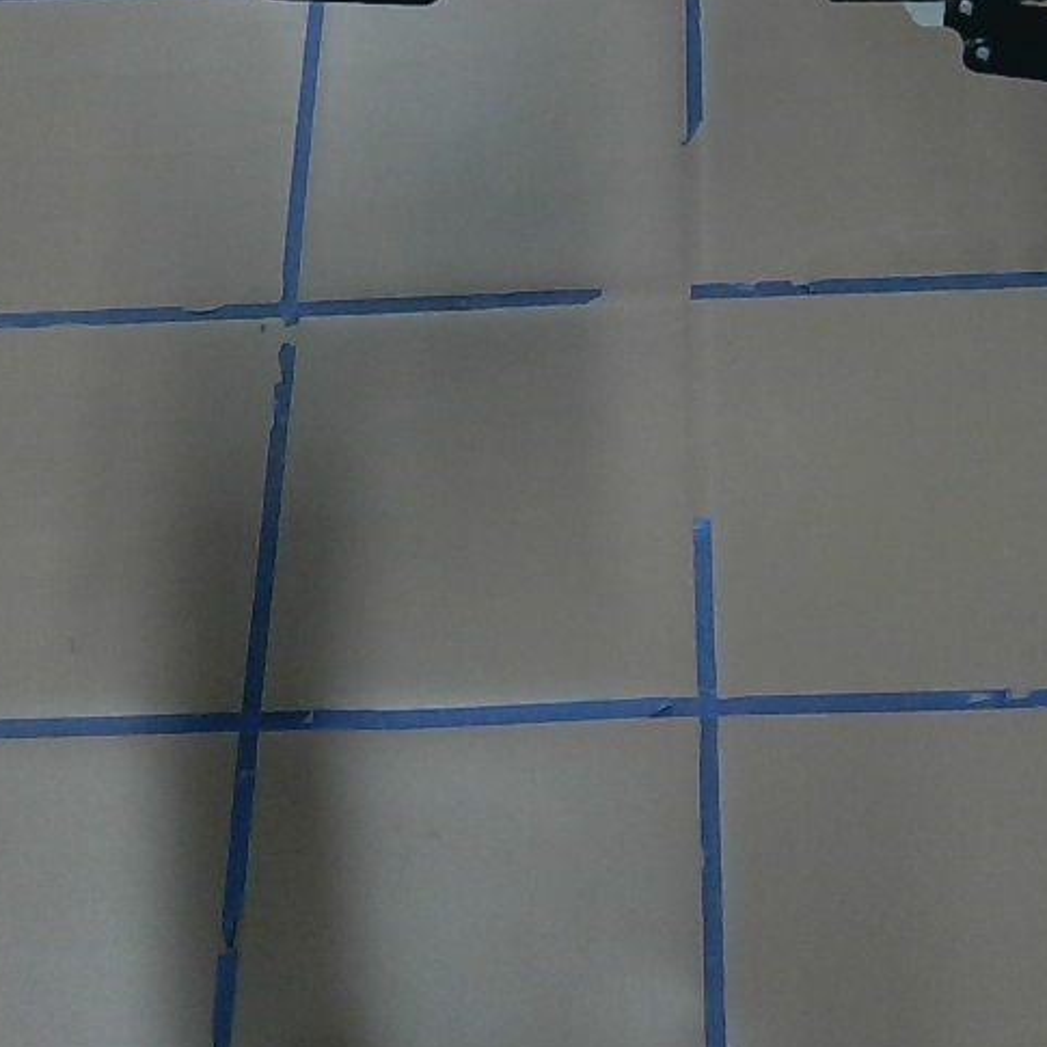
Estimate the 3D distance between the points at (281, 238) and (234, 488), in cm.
15.7
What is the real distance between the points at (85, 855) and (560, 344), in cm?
36.5
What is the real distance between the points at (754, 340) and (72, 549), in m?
0.399
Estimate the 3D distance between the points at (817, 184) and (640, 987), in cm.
45.4
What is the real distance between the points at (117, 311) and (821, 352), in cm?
41.9
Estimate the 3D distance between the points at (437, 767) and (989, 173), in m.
0.464
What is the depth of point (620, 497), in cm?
83.7
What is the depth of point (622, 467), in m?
0.840
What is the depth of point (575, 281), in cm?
89.5
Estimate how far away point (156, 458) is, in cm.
86.3
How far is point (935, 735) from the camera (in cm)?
77.2
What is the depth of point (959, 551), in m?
0.808
